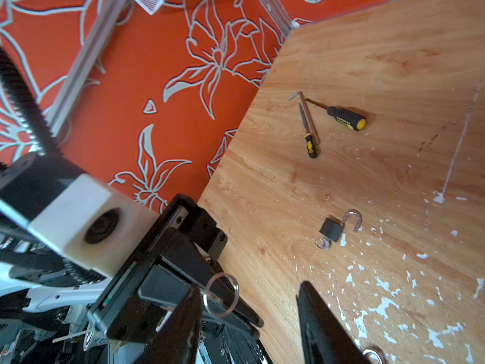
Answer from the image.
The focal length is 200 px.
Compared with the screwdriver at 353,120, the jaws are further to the left in the image.
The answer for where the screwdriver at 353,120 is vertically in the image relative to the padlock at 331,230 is up.
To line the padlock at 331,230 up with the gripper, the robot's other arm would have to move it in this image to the left.
